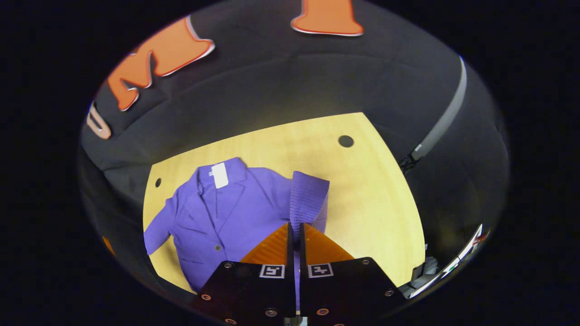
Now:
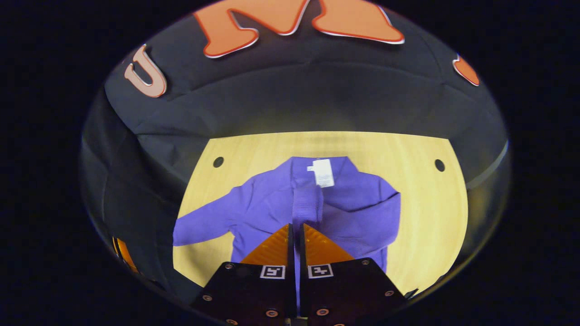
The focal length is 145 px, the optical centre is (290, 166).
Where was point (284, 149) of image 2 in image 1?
[197, 161]
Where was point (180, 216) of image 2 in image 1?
[144, 231]
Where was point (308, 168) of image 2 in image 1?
[209, 174]
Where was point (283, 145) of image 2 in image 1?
[196, 158]
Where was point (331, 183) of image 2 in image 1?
[227, 182]
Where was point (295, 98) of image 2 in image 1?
[181, 121]
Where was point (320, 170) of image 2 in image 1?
[217, 173]
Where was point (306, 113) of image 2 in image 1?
[197, 129]
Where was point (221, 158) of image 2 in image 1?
[159, 179]
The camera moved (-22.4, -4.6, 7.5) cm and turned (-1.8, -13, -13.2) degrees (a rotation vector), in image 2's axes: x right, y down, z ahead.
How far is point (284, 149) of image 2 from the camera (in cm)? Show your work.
Match in image 1: (197, 161)
Lens distortion: too large to triangulate
Depth by eye ~ 49.9 cm
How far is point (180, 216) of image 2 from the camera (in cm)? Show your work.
Match in image 1: (144, 231)
Lens distortion: too large to triangulate
Depth by eye ~ 43.2 cm
